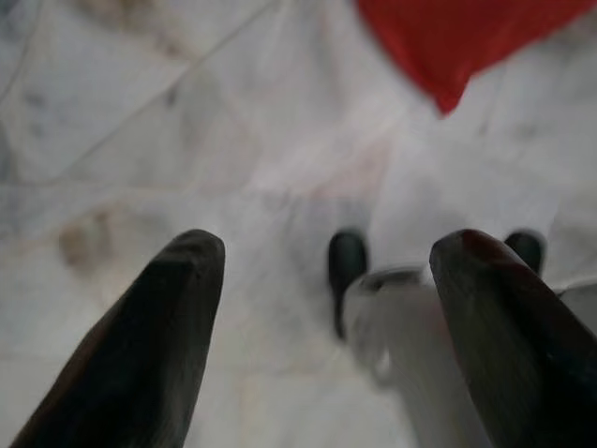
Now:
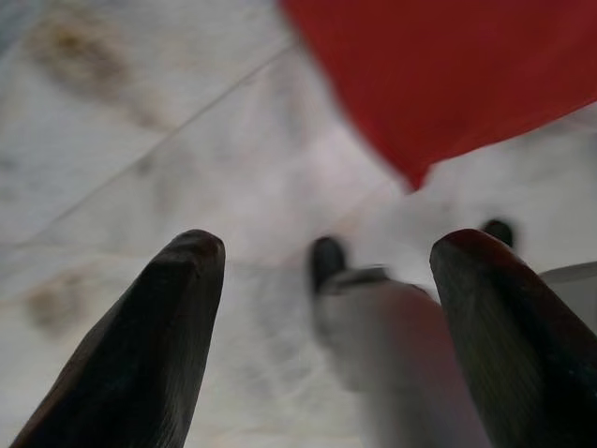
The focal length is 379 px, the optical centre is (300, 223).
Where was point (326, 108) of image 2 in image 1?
[353, 31]
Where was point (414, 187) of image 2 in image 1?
[445, 110]
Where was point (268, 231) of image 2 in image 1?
[296, 160]
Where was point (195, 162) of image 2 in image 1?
[221, 92]
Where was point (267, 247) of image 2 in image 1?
[295, 177]
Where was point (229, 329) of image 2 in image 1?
[257, 263]
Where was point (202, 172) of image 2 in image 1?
[229, 102]
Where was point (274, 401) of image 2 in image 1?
[304, 338]
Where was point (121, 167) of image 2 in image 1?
[147, 100]
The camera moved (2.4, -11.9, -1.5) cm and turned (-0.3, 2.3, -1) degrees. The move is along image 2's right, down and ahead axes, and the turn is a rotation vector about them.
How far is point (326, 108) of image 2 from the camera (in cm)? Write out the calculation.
Match in image 1: (353, 31)
Lens distortion: small
With the camera's turn undone = (353, 31) rotated by (0.3, -2.3, 1) degrees = (341, 30)
Parallax in y = 30 - 108 = -78 px
Pixels from centre = 30 - 223 = -193 px
Depth = (focal length * move down - pixels from centre * move ahead) / parallax = (379 * (-11.9) - (-193) * (-1.5)) / (-78) = (-4510.1 - 289.5) / (-78) = -4799.6 / (-78) = 61.5 cm
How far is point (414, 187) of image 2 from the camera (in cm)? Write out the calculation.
Match in image 1: (445, 110)
Lens distortion: small
With the camera's turn undone = (445, 110) rotated by (0.3, -2.3, 1) degrees = (430, 112)
Parallax in y = 112 - 187 = -75 px
Pixels from centre = 112 - 223 = -111 px
Depth = (focal length * move down - pixels from centre * move ahead) / parallax = (379 * (-11.9) - (-111) * (-1.5)) / (-75) = (-4510.1 - 166.5) / (-75) = -4676.6 / (-75) = 62.4 cm
